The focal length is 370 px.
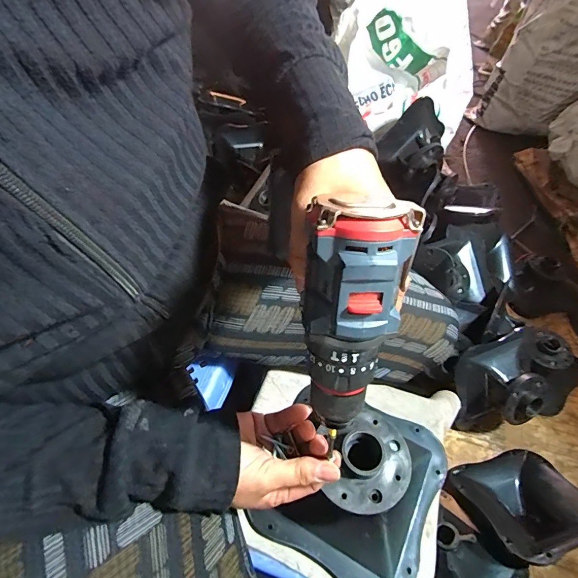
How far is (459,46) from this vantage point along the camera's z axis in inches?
32.09

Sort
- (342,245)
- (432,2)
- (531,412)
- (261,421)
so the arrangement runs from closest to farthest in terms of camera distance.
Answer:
(342,245)
(261,421)
(531,412)
(432,2)

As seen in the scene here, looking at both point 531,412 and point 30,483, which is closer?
point 30,483

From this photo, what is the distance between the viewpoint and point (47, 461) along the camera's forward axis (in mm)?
263

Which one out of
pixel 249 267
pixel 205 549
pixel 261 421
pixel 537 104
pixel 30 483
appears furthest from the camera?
pixel 537 104

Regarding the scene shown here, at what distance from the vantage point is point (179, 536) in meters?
0.28

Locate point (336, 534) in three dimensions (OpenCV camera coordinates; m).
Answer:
(0.048, 0.247, 0.375)

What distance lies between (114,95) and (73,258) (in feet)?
0.29

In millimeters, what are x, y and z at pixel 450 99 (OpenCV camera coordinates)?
(371, -432, 835)

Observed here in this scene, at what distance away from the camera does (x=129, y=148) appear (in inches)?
8.11

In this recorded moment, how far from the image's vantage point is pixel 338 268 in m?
0.20

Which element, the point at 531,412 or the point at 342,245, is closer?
the point at 342,245

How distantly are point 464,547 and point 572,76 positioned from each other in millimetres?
1535

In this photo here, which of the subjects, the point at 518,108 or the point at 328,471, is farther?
the point at 518,108

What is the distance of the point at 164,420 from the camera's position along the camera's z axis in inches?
11.55

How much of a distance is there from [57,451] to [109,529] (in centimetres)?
6.6

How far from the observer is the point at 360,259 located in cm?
19.0

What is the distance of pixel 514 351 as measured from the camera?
64.9 cm

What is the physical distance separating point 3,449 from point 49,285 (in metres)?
0.15

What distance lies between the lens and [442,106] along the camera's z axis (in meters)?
0.83

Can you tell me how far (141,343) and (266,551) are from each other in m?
0.25

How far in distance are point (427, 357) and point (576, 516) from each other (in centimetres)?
43.9

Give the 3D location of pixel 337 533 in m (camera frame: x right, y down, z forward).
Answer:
(0.049, 0.247, 0.375)
